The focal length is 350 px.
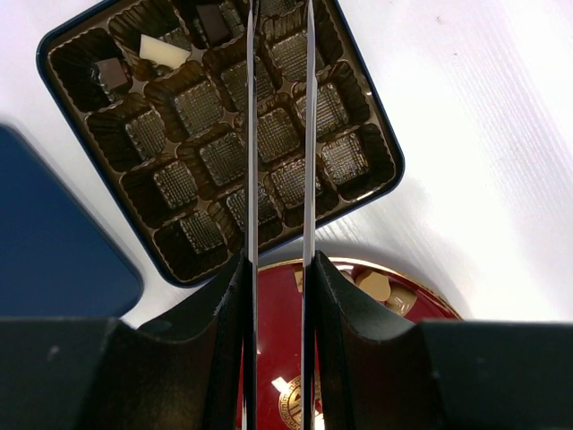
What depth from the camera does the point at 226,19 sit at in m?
0.240

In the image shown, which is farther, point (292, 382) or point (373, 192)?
point (292, 382)

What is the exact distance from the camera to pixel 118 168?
0.781 ft

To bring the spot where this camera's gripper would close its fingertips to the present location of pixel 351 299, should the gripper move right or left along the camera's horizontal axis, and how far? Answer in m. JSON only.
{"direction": "right", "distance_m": 0.020}

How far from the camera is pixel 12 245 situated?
0.295 meters

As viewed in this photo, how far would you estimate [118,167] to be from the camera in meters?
0.240

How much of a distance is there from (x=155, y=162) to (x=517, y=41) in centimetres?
29.1

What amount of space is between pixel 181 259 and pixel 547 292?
31.8cm

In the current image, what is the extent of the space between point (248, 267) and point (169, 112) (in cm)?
17.9

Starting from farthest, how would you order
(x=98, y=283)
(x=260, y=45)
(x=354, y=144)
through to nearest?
(x=98, y=283), (x=354, y=144), (x=260, y=45)

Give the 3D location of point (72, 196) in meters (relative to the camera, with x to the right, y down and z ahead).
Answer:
(-0.175, -0.017, 0.284)

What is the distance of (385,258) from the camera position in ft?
0.990

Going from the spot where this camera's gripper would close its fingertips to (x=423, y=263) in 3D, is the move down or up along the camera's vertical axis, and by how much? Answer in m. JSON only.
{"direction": "down", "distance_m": 0.022}

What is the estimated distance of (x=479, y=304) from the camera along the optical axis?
0.312m

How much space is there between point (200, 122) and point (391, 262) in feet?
0.643

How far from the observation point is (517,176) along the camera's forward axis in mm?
290

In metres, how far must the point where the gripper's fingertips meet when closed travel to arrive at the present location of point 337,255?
0.159

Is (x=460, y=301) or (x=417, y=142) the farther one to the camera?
(x=460, y=301)

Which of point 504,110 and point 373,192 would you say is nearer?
point 373,192

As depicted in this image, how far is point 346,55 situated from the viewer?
221 millimetres

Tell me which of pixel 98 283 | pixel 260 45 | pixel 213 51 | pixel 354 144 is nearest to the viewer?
pixel 213 51

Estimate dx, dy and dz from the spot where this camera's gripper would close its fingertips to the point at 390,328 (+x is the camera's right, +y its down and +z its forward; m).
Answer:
(0.025, 0.005, -0.076)

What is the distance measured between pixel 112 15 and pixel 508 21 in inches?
11.14

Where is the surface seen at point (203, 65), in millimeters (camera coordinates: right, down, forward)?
(-53, -97, 224)

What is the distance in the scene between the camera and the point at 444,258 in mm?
303

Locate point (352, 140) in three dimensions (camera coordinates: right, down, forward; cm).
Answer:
(5.1, -6.0, 27.5)

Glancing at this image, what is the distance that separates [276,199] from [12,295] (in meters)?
0.247
